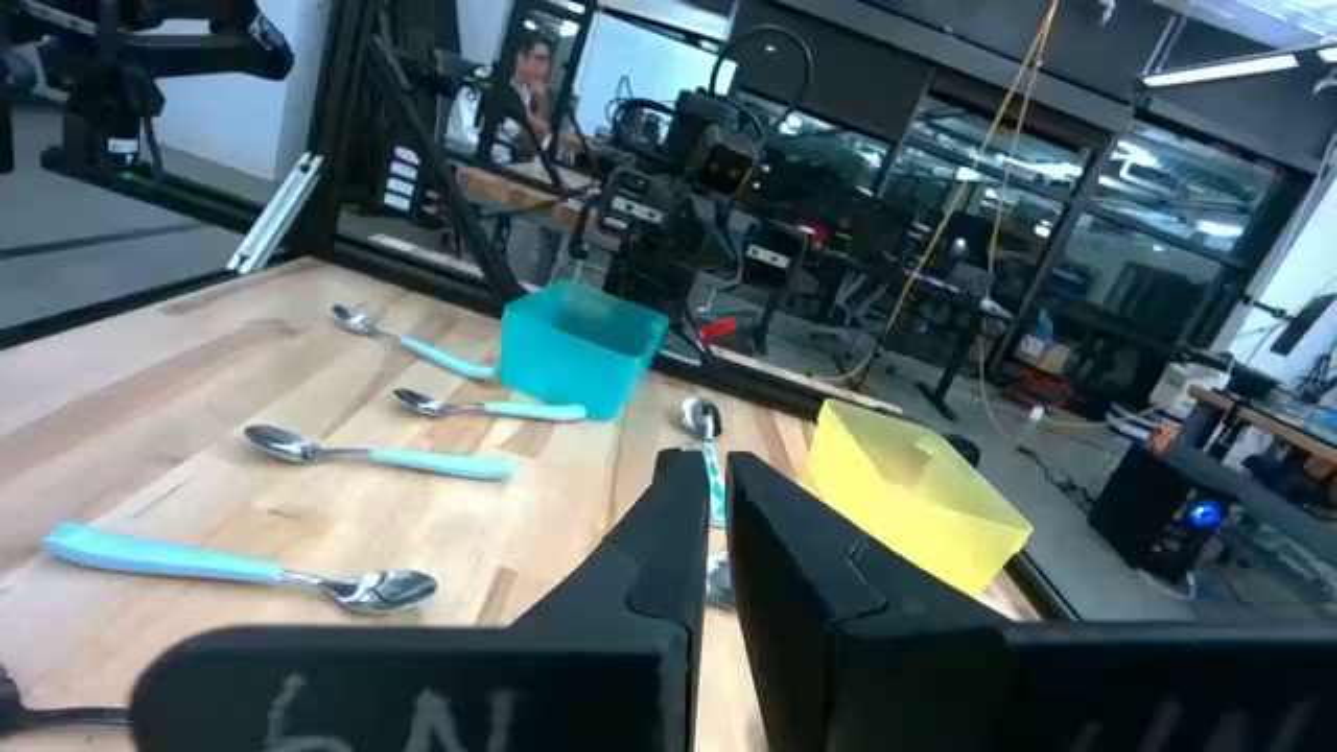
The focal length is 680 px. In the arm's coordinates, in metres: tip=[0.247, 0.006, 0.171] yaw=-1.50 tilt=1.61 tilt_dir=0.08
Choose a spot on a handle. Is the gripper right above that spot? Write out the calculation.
Handle: at (99, 550)
Spot straight below the gripper: below the image
Error right in the image ≈ -0.195 m
Error up in the image ≈ 0.144 m
Image right, in the arm's axes = (cos(yaw), sin(yaw)) = (cos(-1.50), sin(-1.50)) = (0.071, -0.997)
Image up, in the arm's axes = (-sin(yaw), cos(yaw)) = (0.997, 0.071)
Move = error right · image right + error up · image up = -0.195 · (0.071, -0.997) + 0.144 · (0.997, 0.071) = (0.130, 0.205) m
Goal = tip + move = (0.247, 0.006) + (0.130, 0.205) = (0.377, 0.211) m
Length of the move = √(0.130² + 0.205²) = 0.243 m
Lined up (within 0.02 m)? 0.243 ≥ 0.02, so no
